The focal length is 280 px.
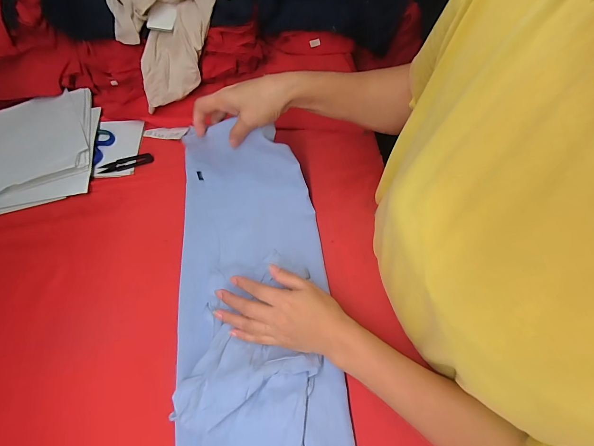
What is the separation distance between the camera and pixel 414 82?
33.1 centimetres

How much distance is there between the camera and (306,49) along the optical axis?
2.009 feet

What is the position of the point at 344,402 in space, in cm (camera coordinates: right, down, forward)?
(5.6, 20.9, 32.9)

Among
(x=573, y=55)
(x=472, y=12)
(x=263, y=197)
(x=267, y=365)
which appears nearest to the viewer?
(x=573, y=55)

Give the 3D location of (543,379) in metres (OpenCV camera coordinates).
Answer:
(0.145, 0.092, 0.168)

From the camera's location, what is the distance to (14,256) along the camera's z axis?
44.7cm

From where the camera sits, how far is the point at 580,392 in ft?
0.500

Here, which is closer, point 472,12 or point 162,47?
point 472,12

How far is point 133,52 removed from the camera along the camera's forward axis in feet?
1.798

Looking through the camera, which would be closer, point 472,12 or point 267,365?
point 472,12

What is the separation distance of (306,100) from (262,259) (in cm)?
22.3

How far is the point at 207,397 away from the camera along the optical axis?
31.1cm

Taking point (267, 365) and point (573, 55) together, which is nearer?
point (573, 55)

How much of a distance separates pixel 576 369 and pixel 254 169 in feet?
1.249

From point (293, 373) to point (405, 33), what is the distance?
0.703 metres

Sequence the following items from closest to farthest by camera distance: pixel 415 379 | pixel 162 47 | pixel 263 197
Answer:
pixel 415 379 < pixel 263 197 < pixel 162 47

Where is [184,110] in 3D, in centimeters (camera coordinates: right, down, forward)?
(-21.5, -21.6, 54.5)

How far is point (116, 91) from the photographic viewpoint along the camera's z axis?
0.578 m

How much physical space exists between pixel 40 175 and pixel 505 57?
0.640 metres

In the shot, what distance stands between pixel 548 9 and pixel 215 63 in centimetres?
53.3

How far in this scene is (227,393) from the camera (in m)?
0.315

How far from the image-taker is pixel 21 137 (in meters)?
0.516

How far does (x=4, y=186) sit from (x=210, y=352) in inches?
18.30
